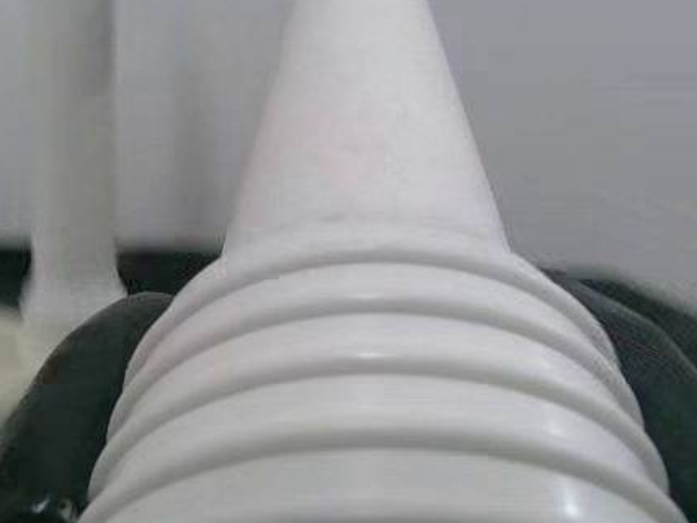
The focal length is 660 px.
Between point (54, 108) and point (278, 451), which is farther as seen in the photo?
point (54, 108)

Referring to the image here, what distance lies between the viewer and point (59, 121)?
0.849 ft

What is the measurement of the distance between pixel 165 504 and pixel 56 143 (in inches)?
9.50

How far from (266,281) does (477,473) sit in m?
0.02

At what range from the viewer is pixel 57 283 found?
0.27m

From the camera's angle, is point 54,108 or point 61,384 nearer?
point 61,384

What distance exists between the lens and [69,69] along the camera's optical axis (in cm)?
25.8

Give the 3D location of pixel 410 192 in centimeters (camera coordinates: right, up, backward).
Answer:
(0.6, 0.7, -6.3)

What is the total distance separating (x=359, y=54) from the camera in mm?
74

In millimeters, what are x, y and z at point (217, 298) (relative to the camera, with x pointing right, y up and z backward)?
(-12, -3, -61)

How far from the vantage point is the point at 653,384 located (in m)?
0.07

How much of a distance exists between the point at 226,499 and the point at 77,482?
18mm

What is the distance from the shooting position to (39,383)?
66mm

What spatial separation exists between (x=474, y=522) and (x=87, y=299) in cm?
26.2

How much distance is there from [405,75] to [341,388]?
36 millimetres

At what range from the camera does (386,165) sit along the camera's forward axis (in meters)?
0.06

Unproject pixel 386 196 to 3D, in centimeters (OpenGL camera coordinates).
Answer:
(0.3, 0.6, -6.2)

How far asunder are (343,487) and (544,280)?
0.093 ft

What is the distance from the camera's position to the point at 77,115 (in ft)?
0.87

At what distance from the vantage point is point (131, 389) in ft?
0.20
